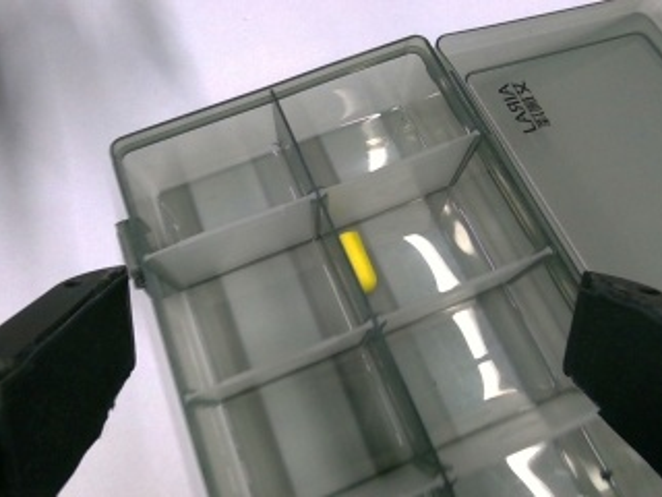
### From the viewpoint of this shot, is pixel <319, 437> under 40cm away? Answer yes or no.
yes

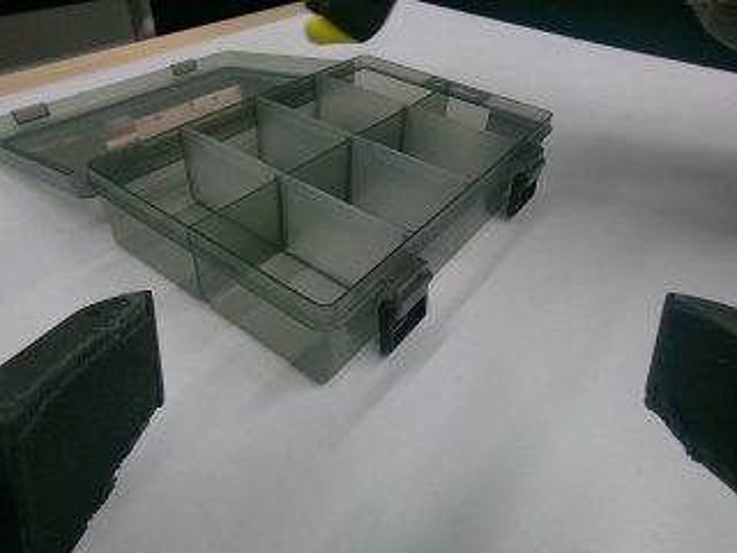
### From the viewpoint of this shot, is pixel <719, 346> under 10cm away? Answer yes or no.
yes

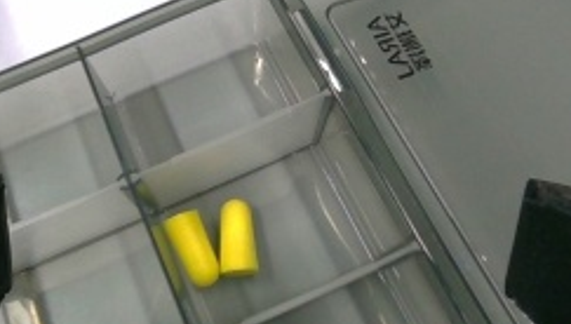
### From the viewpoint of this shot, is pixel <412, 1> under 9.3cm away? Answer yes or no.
no

